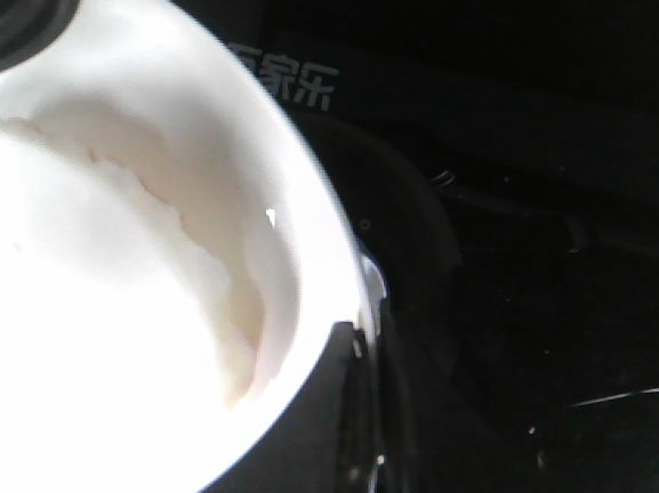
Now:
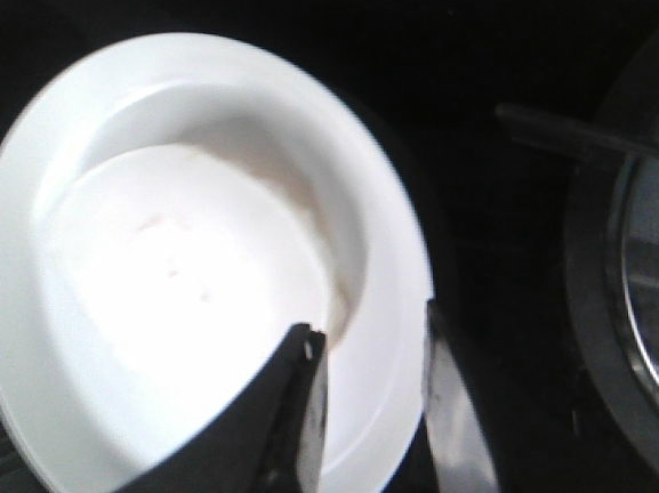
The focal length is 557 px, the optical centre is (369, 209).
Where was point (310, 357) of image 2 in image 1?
on the gripper
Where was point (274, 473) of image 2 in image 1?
on the gripper
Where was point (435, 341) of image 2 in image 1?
on the gripper
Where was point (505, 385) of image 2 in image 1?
on the gripper
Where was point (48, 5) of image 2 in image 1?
out of view
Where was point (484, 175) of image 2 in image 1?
out of view
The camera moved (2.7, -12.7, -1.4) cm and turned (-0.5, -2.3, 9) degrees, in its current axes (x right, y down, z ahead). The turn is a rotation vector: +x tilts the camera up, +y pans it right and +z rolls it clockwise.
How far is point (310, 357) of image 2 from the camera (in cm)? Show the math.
Same point in image 1: it moves with the camera, so can't triangulate
Depth ≈ 9.4 cm
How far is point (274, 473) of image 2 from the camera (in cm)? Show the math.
Same point in image 1: it moves with the camera, so can't triangulate
Depth ≈ 6.5 cm
